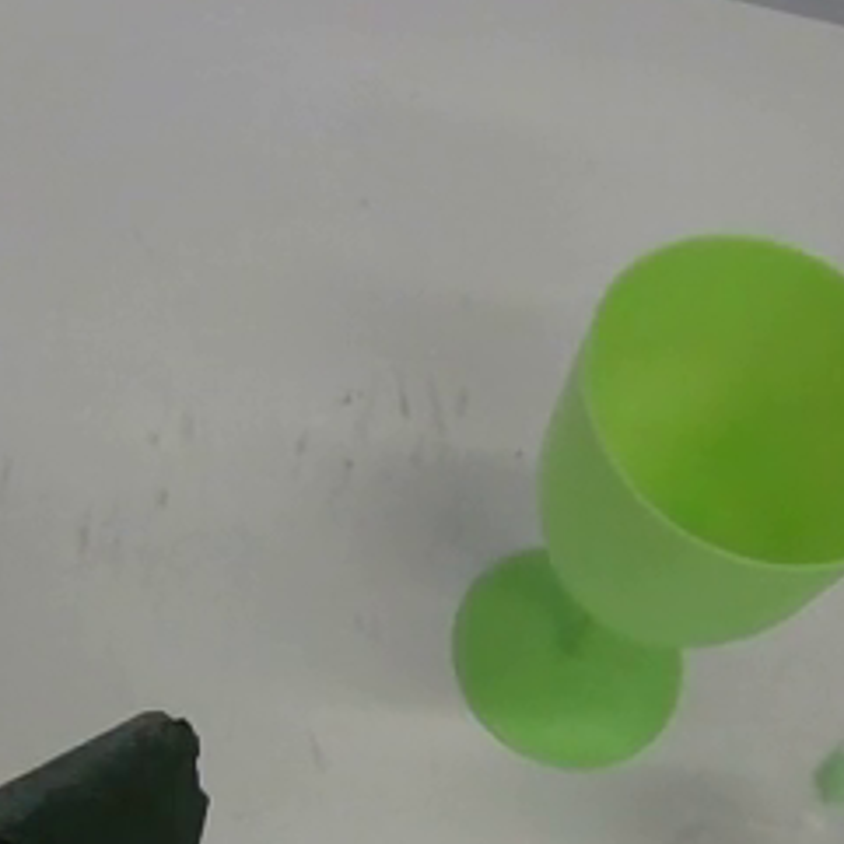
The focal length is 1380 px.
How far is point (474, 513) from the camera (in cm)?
45.3
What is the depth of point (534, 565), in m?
0.449
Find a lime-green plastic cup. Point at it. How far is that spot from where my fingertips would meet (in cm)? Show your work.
Where the fingertips would meet: at (608, 744), depth ≈ 14.9 cm
Lime-green plastic cup: at (740, 422), depth ≈ 35.8 cm
Forward = object depth - fingertip depth = 35.8 - 14.9 = 20.9 cm
Right of the fingertips ≈ 3.5 cm
Down from the fingertips ≈ -5.8 cm
Straight-line distance = √(forward² + right² + down²) = √(20.9² + 3.5² + (-5.8)²) = 22.0 cm
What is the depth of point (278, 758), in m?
0.402
